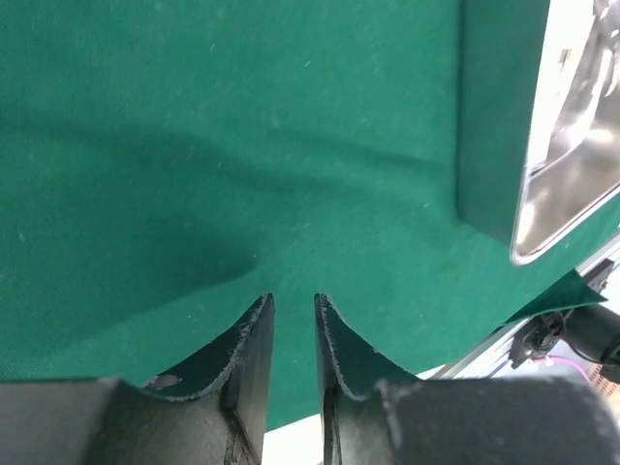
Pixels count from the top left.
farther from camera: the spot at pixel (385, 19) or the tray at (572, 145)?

the tray at (572, 145)

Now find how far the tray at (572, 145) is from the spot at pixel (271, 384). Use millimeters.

283 mm

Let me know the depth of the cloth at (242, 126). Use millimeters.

132 mm

